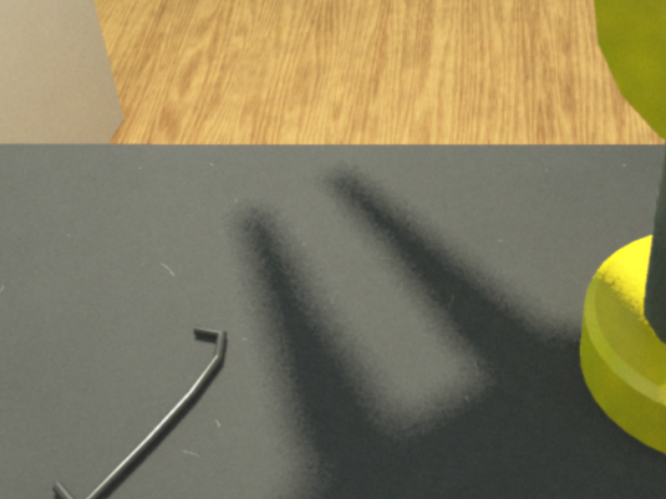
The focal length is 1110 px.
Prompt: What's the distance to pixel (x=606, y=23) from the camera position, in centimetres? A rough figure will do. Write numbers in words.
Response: Thirty-six centimetres

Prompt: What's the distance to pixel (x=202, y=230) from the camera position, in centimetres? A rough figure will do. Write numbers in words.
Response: Fifty-seven centimetres

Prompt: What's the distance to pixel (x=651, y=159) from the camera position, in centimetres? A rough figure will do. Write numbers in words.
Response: Fifty-nine centimetres

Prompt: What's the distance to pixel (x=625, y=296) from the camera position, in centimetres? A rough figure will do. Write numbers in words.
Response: Forty-six centimetres

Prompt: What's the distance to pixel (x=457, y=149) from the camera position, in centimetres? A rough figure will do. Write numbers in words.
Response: Sixty-one centimetres

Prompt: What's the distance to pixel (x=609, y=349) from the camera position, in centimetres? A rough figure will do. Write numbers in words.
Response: Forty-four centimetres

